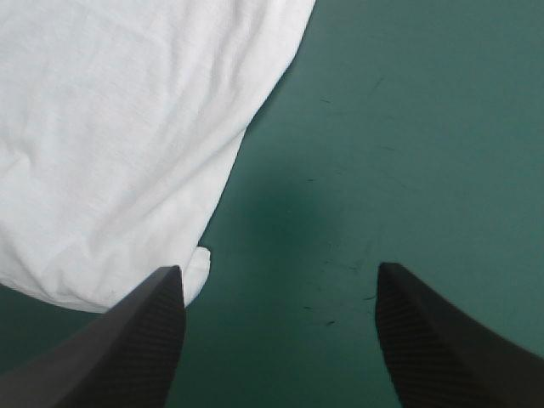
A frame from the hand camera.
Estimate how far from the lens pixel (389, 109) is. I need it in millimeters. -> 292
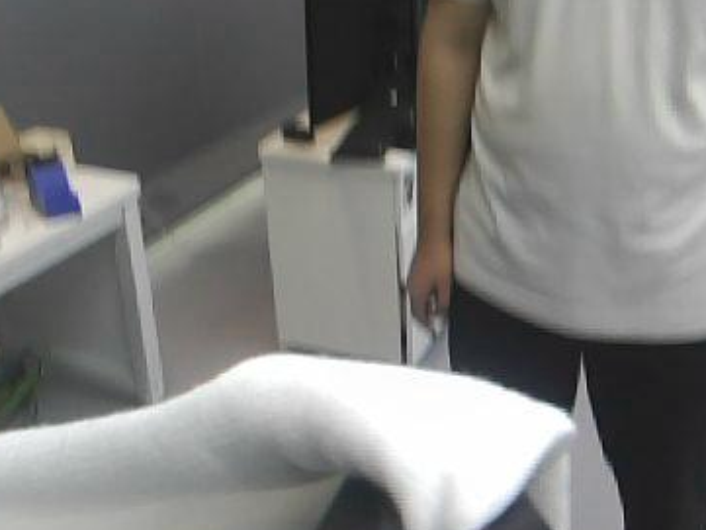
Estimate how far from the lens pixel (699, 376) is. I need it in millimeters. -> 1266
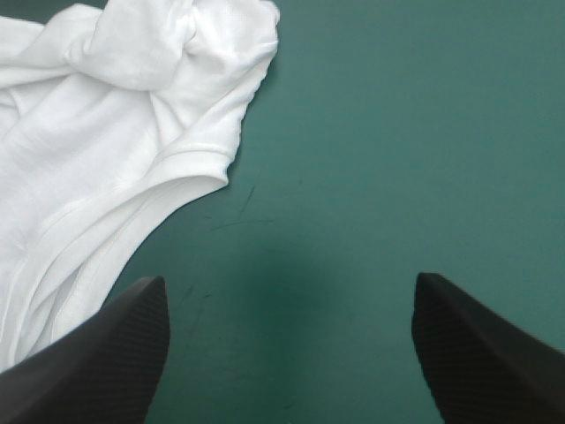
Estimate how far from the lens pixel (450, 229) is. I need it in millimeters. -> 323
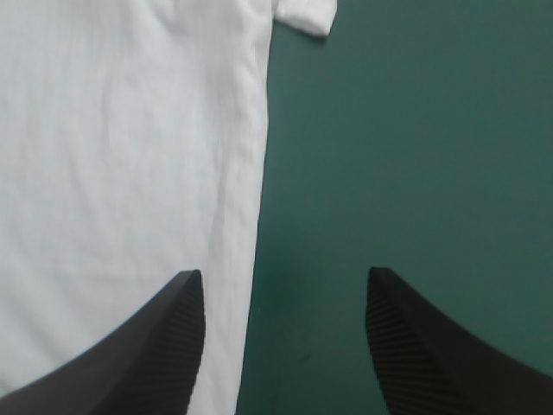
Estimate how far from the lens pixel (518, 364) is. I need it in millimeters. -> 73
